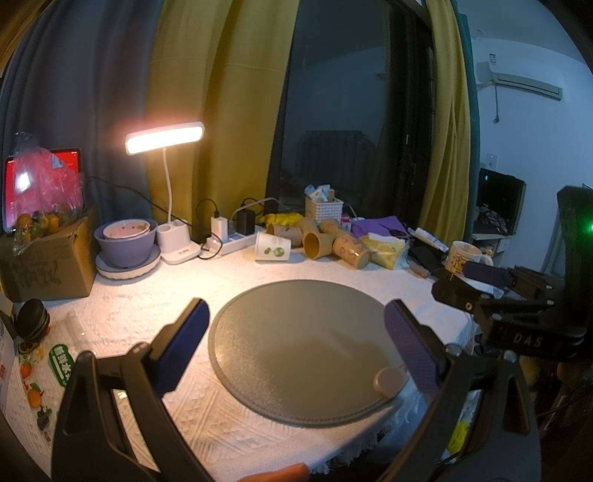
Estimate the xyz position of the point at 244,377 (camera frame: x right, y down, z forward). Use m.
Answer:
(-0.064, 0.173, 0.243)

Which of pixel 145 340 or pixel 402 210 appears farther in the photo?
pixel 402 210

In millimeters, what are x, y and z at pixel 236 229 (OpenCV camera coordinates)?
(-168, -31, 638)

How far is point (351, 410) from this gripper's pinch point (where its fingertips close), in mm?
191

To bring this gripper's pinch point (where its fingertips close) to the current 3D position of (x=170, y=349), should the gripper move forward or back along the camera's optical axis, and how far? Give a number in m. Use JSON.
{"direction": "back", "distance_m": 0.058}

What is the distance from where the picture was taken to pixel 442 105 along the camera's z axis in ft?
2.841

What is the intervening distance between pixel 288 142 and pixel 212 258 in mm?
459

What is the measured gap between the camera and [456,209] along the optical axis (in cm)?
102.8

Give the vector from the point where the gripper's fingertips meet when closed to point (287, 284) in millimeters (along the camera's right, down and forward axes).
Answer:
(-16, 57, 326)

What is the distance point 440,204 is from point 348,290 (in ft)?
3.143

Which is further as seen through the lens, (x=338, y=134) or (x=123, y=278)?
(x=338, y=134)

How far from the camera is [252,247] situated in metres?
0.626

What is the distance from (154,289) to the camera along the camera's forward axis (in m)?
0.381

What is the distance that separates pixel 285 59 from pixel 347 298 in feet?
2.030

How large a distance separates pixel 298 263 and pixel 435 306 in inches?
13.34

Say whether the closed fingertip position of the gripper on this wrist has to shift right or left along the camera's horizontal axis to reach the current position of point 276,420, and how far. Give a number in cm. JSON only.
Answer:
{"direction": "left", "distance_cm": 2.0}

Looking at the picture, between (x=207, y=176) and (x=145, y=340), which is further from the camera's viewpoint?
(x=207, y=176)

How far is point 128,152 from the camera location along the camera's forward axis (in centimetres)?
30.4

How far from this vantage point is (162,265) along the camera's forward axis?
47.4 centimetres

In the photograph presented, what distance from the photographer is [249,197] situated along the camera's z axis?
0.623 metres

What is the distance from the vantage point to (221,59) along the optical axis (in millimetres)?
428

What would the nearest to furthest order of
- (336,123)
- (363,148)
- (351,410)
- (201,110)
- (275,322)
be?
1. (351,410)
2. (275,322)
3. (201,110)
4. (336,123)
5. (363,148)

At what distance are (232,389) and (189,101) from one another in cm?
56.2

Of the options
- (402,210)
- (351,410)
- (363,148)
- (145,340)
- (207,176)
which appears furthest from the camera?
(402,210)

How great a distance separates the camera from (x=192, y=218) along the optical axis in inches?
22.06

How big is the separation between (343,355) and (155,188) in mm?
537

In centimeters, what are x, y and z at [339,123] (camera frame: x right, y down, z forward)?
(19.1, -49.8, 87.1)
